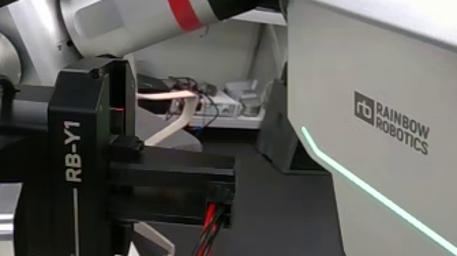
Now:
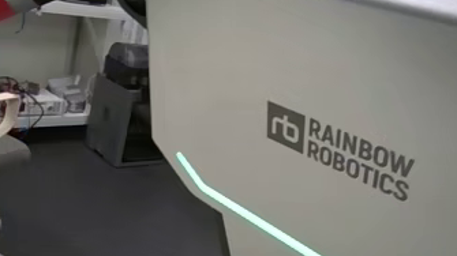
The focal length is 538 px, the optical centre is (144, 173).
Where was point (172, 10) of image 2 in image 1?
[302, 31]
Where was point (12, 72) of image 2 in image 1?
[193, 74]
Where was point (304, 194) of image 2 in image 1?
[375, 153]
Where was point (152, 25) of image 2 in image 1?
[290, 40]
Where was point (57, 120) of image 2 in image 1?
[231, 122]
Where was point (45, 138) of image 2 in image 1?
[218, 138]
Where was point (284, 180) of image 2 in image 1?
[364, 144]
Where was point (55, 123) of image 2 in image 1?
[228, 124]
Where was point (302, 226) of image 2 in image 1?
[375, 177]
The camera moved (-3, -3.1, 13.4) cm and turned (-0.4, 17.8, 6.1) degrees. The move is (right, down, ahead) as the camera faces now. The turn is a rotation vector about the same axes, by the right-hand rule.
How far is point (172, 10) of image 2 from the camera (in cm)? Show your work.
Same point in image 1: (302, 31)
Lens distortion: small
Corrected for the turn = (302, 31) rotated by (0.4, -17.8, -6.1) degrees = (116, 25)
Disparity in x = 116 - 172 = -56 px
Pixels from centre = 116 - 144 = -28 px
Depth = (focal length * move right - pixels from centre * move ahead) / disparity = (538 * (-3) - (-28) * 13.4) / (-56) = (-1614 - (-375.2)) / (-56) = -1238.8 / (-56) = 22.1 cm
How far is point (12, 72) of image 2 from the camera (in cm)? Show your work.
Same point in image 1: (193, 74)
Lens distortion: small
Corrected for the turn = (193, 74) rotated by (0.4, -17.8, -6.1) degrees = (13, 72)
Disparity in x = 13 - 12 = 1 px, too small to triangulate
Estimated depth ~ 339.5 cm
